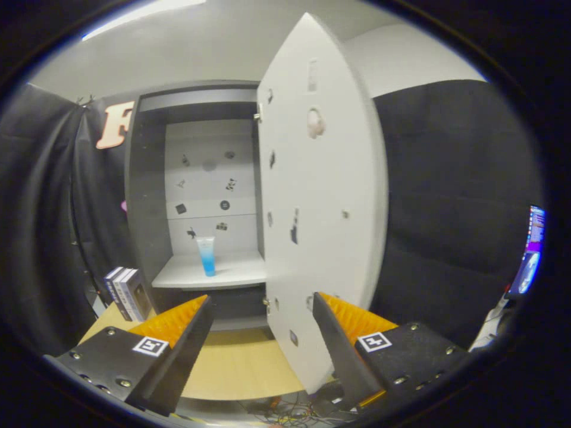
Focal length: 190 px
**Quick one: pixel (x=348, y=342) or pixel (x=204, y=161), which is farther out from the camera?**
pixel (x=204, y=161)

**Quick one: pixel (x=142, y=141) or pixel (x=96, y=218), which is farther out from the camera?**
pixel (x=96, y=218)

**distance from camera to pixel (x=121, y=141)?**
about 60.2 centimetres

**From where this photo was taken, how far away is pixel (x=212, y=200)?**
about 70.3 centimetres

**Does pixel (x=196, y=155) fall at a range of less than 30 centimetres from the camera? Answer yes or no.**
no

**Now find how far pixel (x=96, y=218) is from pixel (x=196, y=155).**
about 63.7 centimetres

